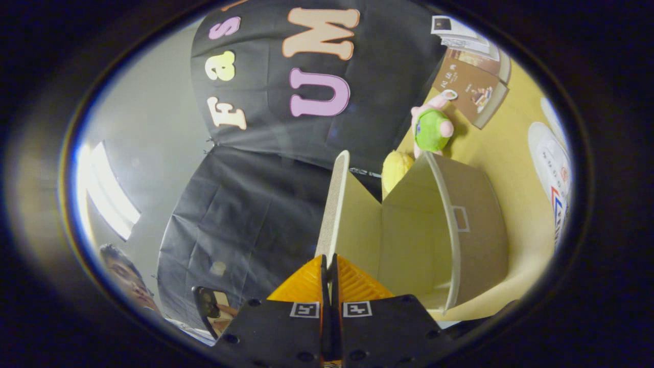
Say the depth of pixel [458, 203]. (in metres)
0.155 metres
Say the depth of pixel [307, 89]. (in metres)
0.681 metres
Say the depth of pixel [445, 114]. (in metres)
0.360 metres
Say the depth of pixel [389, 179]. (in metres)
0.550 metres
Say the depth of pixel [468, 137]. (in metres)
0.282 metres
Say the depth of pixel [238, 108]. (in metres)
0.858 metres
